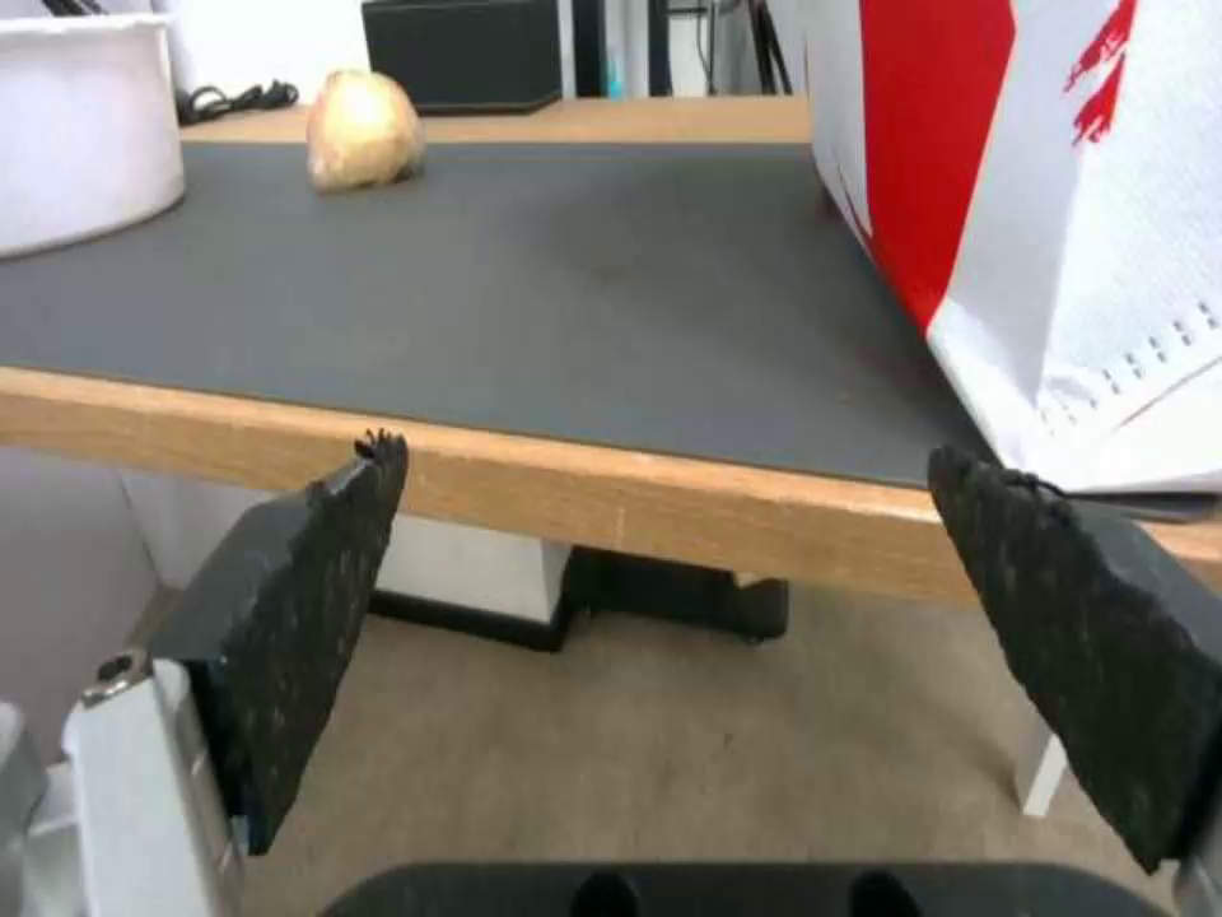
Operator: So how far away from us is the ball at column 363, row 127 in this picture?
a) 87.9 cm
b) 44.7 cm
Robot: b
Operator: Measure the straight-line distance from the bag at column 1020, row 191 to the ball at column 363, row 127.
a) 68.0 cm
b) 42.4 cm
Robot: b
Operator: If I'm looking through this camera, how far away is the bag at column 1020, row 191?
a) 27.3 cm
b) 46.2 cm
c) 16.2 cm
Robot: c
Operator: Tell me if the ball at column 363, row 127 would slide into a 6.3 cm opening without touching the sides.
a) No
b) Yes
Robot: a
